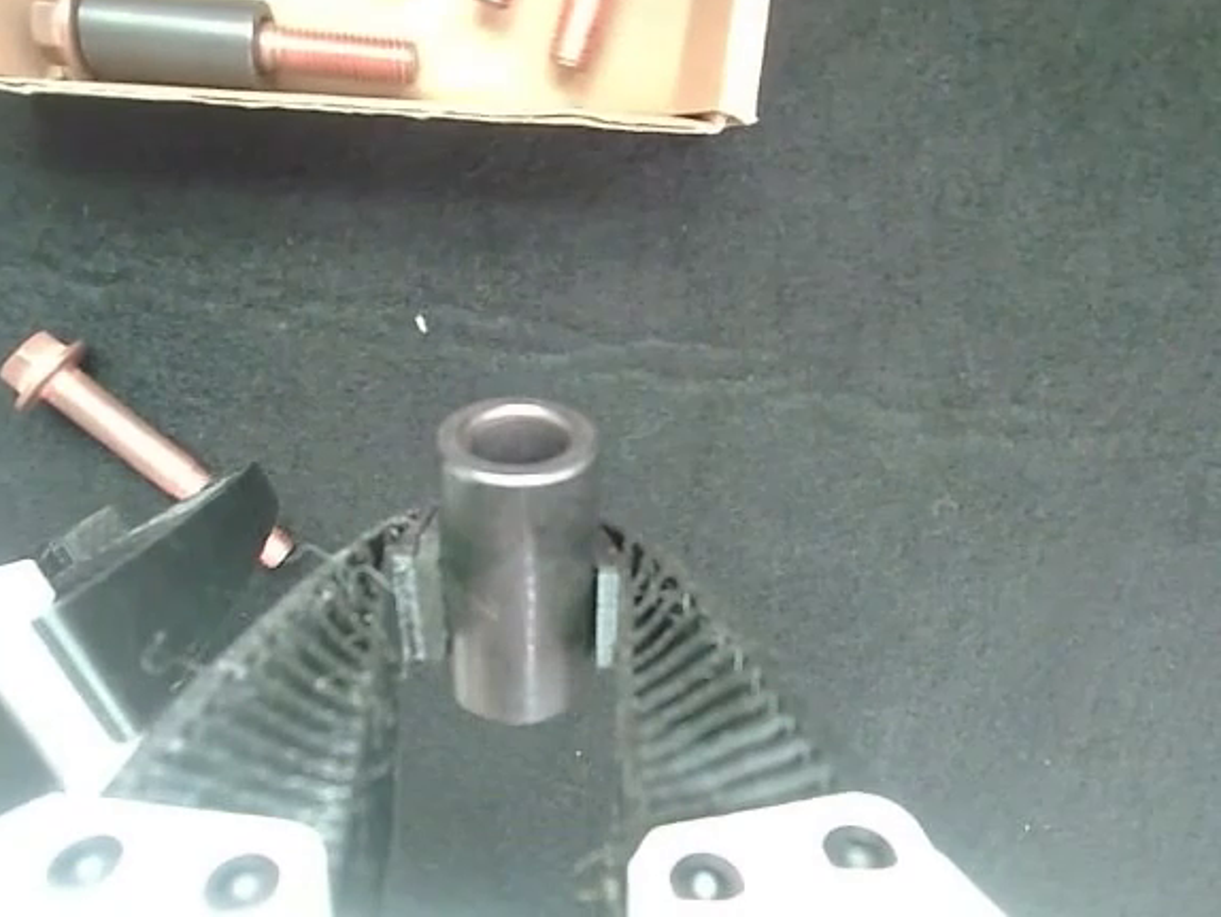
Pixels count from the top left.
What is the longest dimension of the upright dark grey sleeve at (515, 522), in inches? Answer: 1.6 inches
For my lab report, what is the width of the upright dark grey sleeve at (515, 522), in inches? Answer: 0.7 inches
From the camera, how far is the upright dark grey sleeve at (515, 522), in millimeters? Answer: 111 millimeters
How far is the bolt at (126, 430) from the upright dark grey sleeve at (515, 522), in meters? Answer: 0.141 meters
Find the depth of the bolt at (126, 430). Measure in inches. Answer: 8.7 inches
